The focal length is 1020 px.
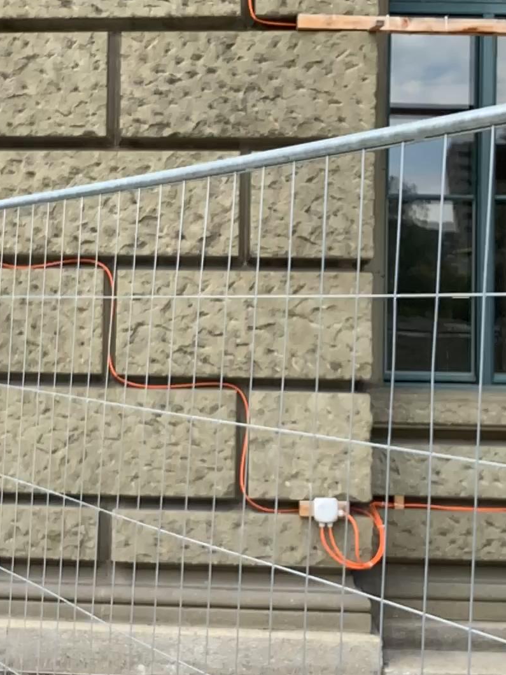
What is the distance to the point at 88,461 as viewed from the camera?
4215 millimetres

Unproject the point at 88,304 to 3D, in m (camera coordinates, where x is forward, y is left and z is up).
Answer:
(4.08, 0.66, 0.13)

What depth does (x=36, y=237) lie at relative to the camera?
13.8 ft

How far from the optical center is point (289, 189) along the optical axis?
168 inches

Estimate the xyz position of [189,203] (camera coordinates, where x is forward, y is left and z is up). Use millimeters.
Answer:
(4262, 266, 559)

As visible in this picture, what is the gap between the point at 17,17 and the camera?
4.42 metres

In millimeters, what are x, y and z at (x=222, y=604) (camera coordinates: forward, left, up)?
(4224, 125, -1107)

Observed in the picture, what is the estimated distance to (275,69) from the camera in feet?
14.2

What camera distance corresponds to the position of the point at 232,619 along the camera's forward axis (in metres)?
4.21

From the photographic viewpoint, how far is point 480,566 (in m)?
4.54

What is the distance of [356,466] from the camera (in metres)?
4.28

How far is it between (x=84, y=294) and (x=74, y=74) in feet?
3.28

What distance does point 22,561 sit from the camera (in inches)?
170
